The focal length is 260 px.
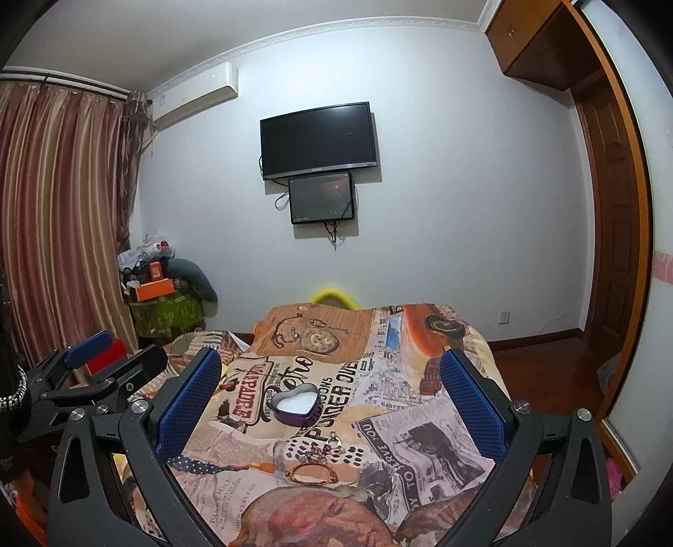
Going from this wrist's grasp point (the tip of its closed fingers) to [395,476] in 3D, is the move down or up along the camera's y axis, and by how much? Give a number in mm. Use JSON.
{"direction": "down", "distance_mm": 229}

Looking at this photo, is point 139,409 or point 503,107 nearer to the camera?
point 139,409

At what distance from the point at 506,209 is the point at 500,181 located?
0.191 metres

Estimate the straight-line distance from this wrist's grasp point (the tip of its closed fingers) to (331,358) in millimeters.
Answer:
654

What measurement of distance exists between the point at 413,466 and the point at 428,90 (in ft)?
6.289

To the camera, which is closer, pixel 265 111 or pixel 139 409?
pixel 139 409

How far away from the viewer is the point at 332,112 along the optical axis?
1.400 metres

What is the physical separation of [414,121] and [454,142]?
0.288 metres

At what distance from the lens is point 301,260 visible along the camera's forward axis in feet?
5.612

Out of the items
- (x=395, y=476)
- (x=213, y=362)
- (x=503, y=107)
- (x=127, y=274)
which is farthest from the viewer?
(x=127, y=274)

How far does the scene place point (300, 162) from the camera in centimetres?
150.3

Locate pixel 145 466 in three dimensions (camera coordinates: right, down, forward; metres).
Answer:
(-0.048, 0.050, 0.042)

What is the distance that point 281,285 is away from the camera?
1774 mm

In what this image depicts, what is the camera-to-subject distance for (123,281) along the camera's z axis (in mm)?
1518

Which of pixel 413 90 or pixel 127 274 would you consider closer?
pixel 413 90

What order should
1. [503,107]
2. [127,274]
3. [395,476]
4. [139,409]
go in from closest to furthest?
[139,409] → [395,476] → [503,107] → [127,274]

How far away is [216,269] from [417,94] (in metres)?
1.902

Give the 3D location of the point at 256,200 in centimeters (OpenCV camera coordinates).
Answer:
(-49.0, -53.7, 168.3)

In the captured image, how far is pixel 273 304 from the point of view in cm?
181.5

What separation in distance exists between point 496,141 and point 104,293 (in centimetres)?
297.1

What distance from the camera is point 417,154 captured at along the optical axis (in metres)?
1.428

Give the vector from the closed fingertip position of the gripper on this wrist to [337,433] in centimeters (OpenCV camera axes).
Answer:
(1.5, 22.4, 25.2)

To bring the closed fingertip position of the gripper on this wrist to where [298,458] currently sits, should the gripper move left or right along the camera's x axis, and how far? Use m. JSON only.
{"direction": "left", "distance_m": 0.046}

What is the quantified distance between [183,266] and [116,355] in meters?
0.814

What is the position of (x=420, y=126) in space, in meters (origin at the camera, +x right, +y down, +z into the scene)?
(0.594, -0.973, 1.380)

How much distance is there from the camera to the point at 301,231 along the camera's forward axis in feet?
5.480

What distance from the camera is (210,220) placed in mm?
1774
